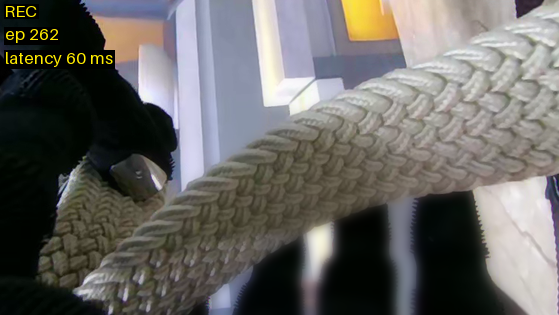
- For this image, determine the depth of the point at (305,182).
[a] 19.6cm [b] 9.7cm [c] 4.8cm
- b
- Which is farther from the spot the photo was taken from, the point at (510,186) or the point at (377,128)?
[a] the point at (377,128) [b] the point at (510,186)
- b
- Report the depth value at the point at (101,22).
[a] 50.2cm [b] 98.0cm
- a
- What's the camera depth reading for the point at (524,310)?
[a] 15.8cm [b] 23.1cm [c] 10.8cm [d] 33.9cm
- d
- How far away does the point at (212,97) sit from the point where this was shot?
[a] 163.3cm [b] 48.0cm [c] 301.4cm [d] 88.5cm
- b
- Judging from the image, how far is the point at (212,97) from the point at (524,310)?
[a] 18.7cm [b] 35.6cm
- b
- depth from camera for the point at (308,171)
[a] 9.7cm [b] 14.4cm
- a
